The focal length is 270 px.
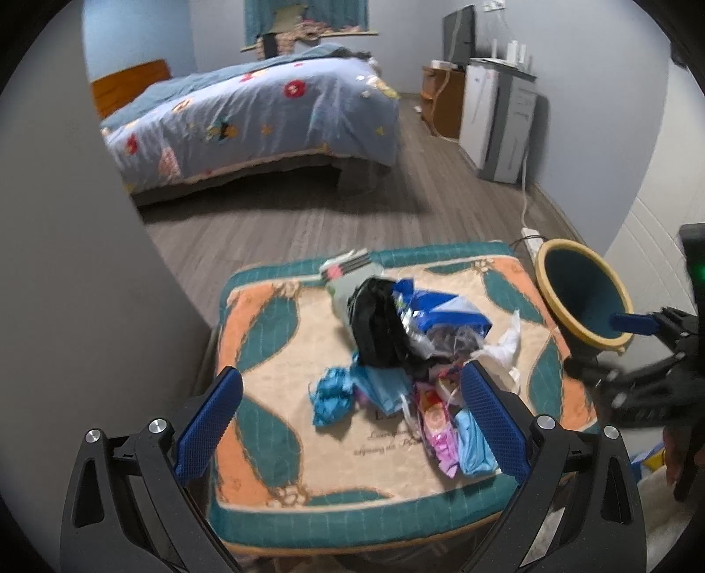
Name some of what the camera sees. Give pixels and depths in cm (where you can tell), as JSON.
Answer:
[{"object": "pink wrapper", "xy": [436, 423], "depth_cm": 26.2}, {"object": "grey wall", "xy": [66, 265]}, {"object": "black bag", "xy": [375, 326], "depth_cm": 27.3}, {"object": "white appliance", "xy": [498, 119], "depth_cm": 90.9}, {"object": "power strip", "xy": [529, 234], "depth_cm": 81.8}, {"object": "wooden floor", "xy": [287, 225], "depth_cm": 92.8}]

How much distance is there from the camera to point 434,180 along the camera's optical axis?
1.085 m

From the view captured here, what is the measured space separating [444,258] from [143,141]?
133.5 cm

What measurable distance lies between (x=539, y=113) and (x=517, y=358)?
1257 millimetres

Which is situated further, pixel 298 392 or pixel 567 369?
pixel 298 392

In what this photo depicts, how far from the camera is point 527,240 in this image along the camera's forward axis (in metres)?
0.803

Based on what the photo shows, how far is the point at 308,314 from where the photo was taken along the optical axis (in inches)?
15.47

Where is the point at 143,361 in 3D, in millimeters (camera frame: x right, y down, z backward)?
(-333, 111, -325)

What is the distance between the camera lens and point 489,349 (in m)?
0.284

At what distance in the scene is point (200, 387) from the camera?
0.476 m

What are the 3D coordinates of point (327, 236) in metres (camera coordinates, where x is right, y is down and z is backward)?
(-0.085, -0.177, -0.870)

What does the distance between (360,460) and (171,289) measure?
41.8cm

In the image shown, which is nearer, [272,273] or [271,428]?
[271,428]

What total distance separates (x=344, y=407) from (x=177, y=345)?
345mm

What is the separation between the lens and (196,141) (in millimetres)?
839

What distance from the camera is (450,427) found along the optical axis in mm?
255

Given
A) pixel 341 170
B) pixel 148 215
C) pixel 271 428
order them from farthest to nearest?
pixel 148 215, pixel 341 170, pixel 271 428

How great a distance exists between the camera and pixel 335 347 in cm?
35.9
